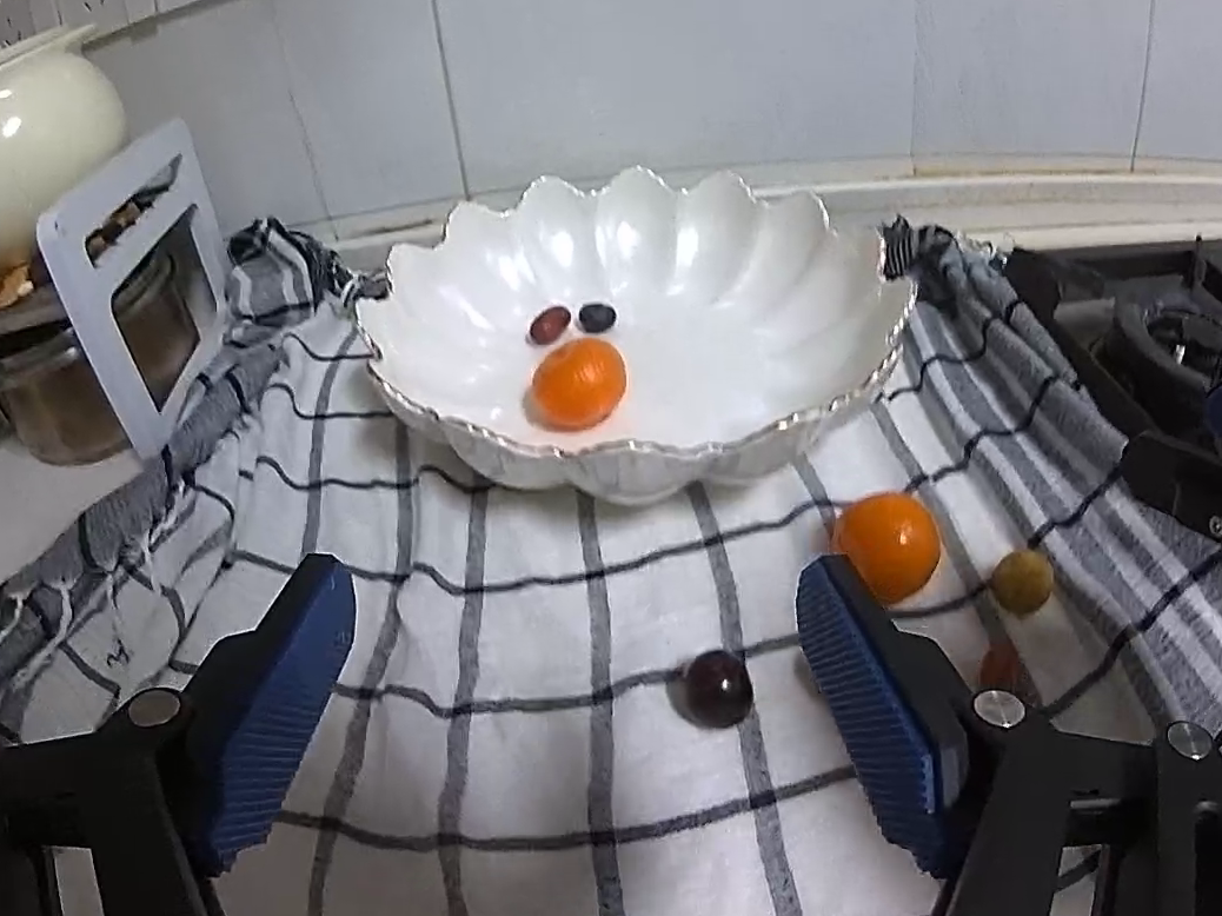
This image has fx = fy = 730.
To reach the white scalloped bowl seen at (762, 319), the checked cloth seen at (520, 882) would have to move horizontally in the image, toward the right.
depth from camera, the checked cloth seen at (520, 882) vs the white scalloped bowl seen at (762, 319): closer
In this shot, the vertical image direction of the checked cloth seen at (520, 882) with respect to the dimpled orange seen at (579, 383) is down.
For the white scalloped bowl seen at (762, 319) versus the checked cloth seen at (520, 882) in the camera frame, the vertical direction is up.
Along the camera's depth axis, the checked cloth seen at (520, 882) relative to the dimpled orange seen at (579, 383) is closer.
